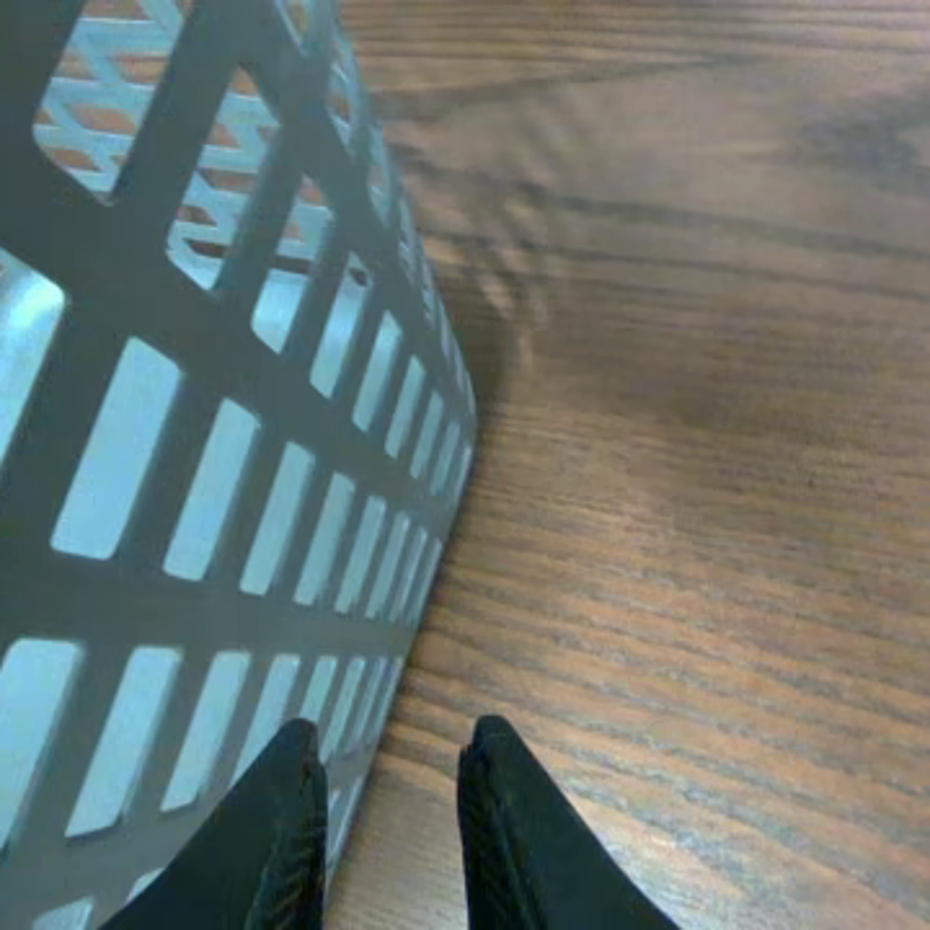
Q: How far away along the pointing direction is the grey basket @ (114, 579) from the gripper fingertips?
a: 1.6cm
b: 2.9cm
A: b
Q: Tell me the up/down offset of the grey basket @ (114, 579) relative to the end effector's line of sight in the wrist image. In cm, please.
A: up: 0.5cm
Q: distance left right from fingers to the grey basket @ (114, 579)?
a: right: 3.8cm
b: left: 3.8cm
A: b
